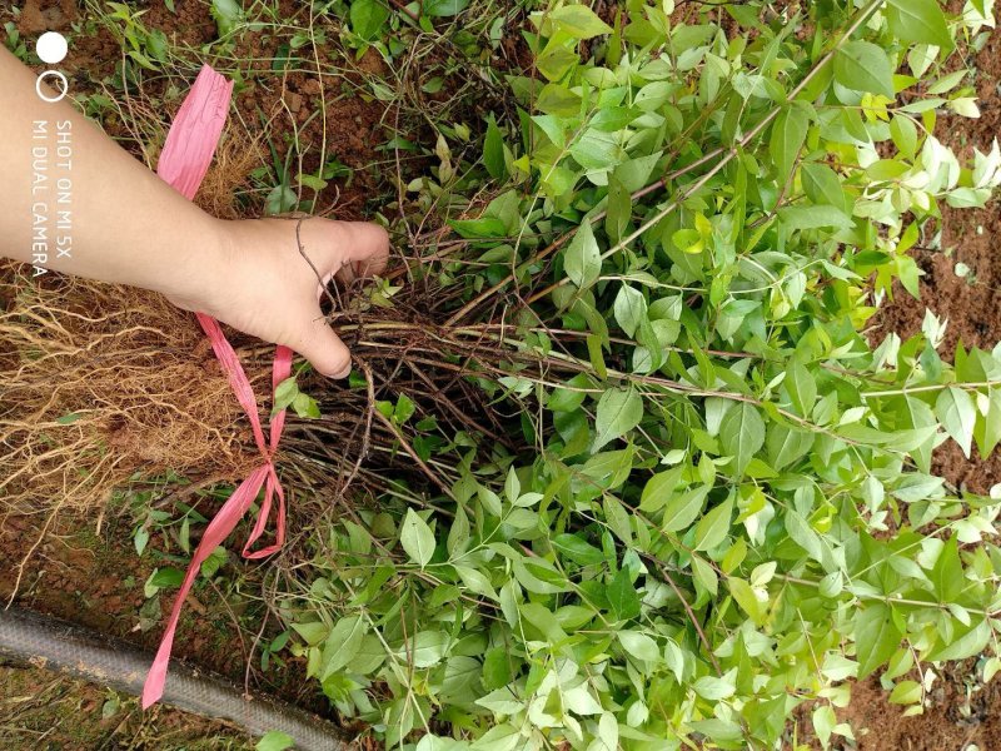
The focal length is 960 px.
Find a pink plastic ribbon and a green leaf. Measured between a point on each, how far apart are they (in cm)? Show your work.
Pink plastic ribbon: at (188, 175), depth: about 68.6 cm
Green leaf: at (788, 140), depth: about 54.2 cm
Gap across the image: about 38.8 cm
Depth gap = 68.6 - 54.2 = 14.4 cm
Total distance = sqrt(gap across the image^2 + depth gap^2) = sqrt(38.8^2 + 14.4^2) = 41.4 cm
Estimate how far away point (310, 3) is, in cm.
81.6
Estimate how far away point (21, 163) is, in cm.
49.5
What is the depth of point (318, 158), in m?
0.849
